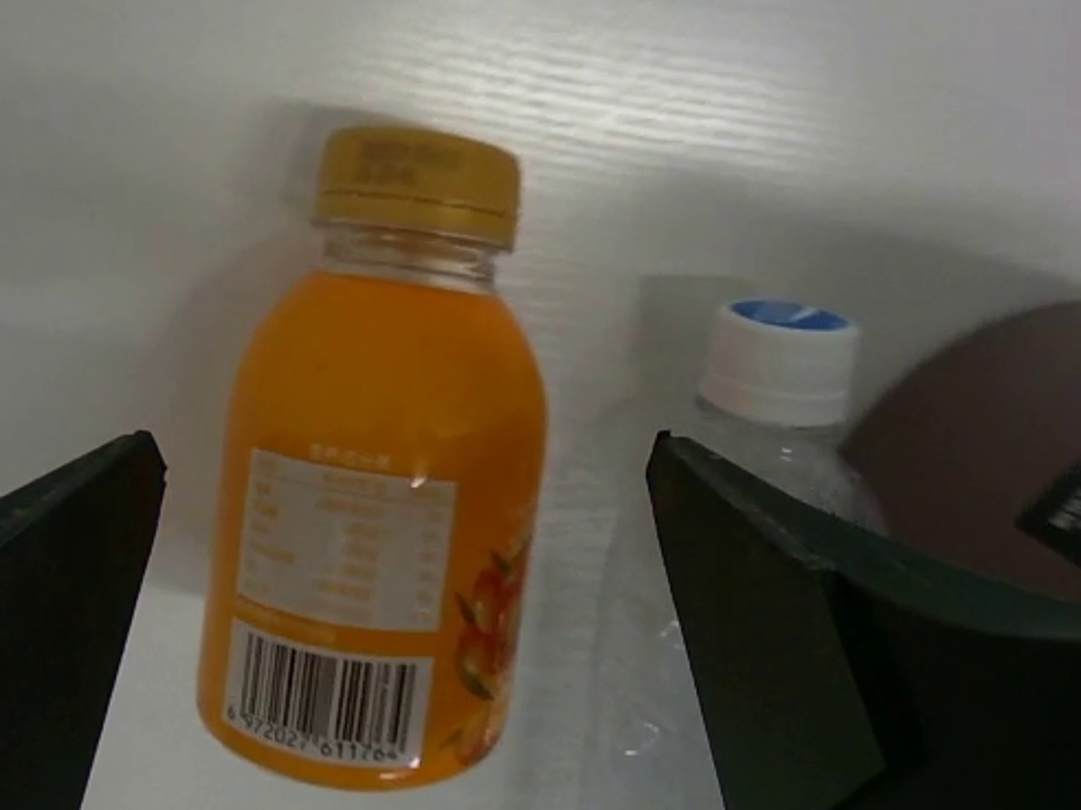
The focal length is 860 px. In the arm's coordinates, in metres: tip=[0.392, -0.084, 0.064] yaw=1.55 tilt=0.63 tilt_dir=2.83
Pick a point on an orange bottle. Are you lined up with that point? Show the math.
Orange bottle: pixel (385, 413)
Where the gripper would land if it went straight down: (402, 454)
Offset right in the picture ~ -0.002 m
Offset up in the picture ~ 0.007 m
Picture right, in the arm's axes = (cos(yaw), sin(yaw)) = (cos(1.55), sin(1.55)) = (0.021, 1.000)
Picture up, in the arm's axes = (-sin(yaw), cos(yaw)) = (-1.000, 0.021)
Move = offset right * picture right + offset up * picture up = -0.002 * (0.021, 1.000) + 0.007 * (-1.000, 0.021) = (-0.007, -0.002) m
Target = tip + move = (0.392, -0.084) + (-0.007, -0.002) = (0.385, -0.086) m
Length of the move = sqrt((-0.007)**2 + (-0.002)**2) = 0.007 m
Lined up (within 0.02 m)? 0.007 < 0.02, so yes
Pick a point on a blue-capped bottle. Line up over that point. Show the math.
Blue-capped bottle: pixel (776, 380)
Where the gripper would land if it went straight down: (402, 454)
Offset right in the picture ~ 0.081 m
Offset up in the picture ~ 0.003 m
Picture right, in the arm's axes = (cos(yaw), sin(yaw)) = (cos(1.55), sin(1.55)) = (0.021, 1.000)
Picture up, in the arm's axes = (-sin(yaw), cos(yaw)) = (-1.000, 0.021)
Move = offset right * picture right + offset up * picture up = 0.081 * (0.021, 1.000) + 0.003 * (-1.000, 0.021) = (-0.001, 0.081) m
Target = tip + move = (0.392, -0.084) + (-0.001, 0.081) = (0.391, -0.003) m
Length of the move = sqrt((-0.001)**2 + 0.081**2) = 0.081 m
Lined up before moving (within 0.02 m)? 0.081 >= 0.02, so no
